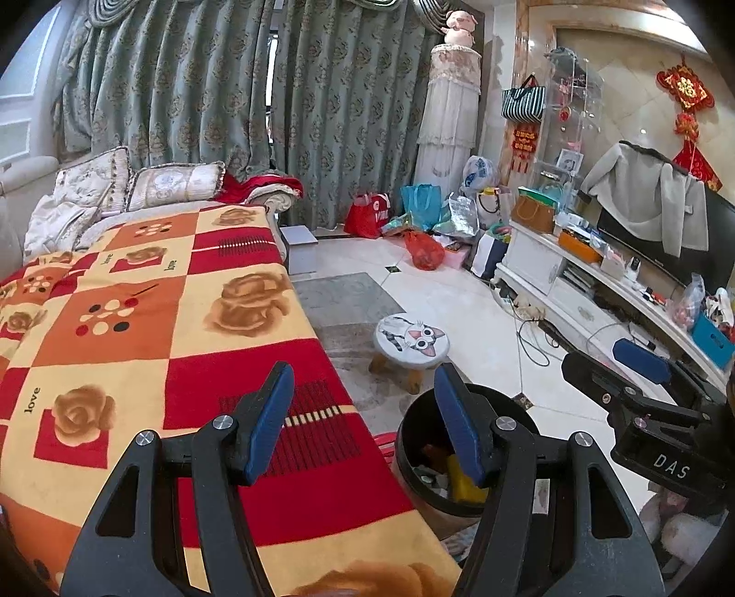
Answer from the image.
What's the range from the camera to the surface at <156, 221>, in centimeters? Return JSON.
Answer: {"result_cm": 81.0}
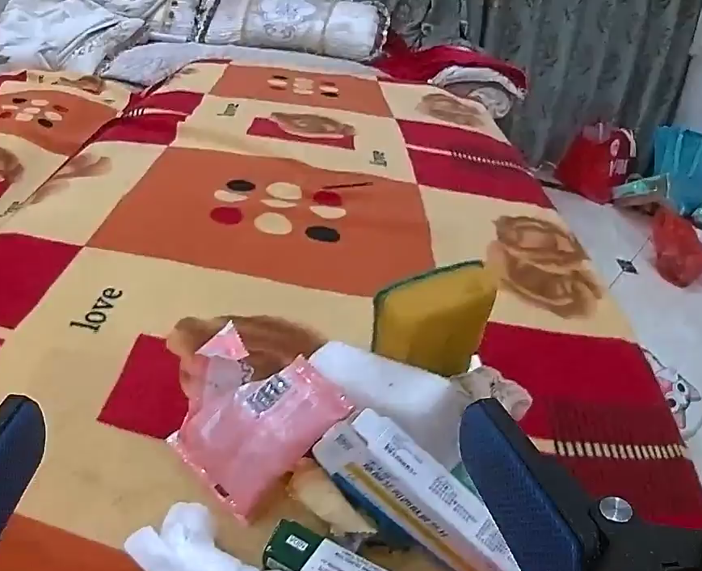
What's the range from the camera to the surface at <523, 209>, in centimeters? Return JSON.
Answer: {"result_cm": 64.5}
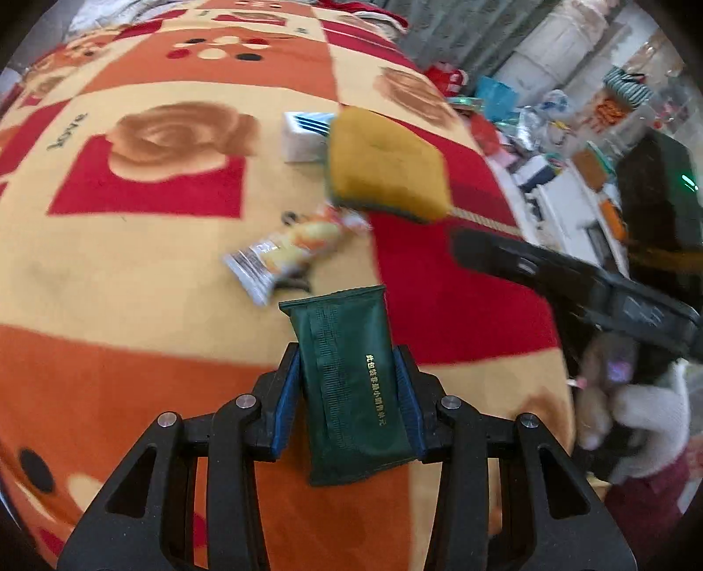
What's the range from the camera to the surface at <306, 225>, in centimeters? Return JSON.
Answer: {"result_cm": 15.0}
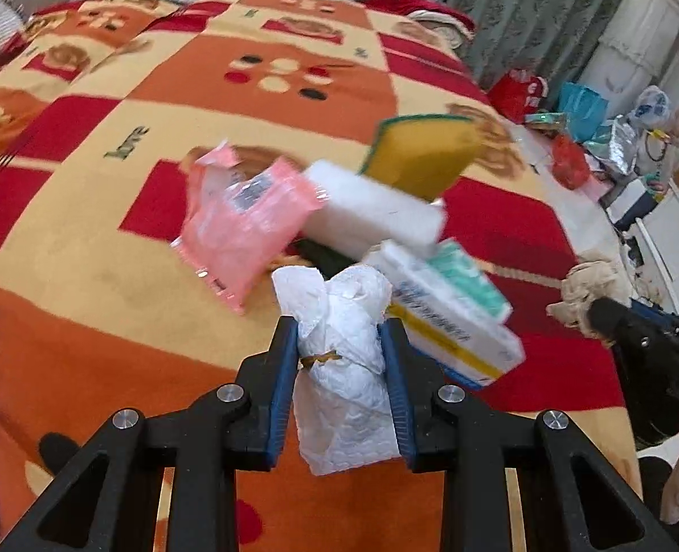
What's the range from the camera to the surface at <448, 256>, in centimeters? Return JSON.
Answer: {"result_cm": 24.6}
